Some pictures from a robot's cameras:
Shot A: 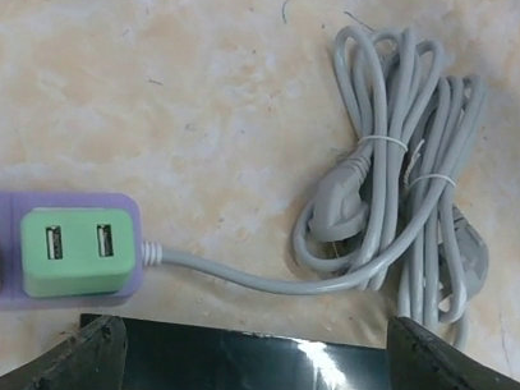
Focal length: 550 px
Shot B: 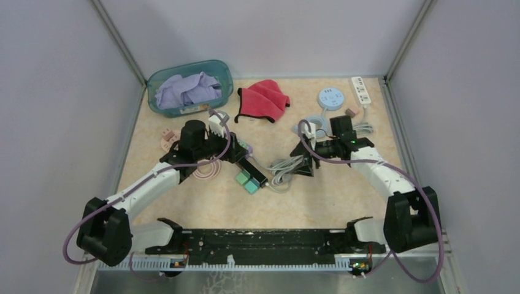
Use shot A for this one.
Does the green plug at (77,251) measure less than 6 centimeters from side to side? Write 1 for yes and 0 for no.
1
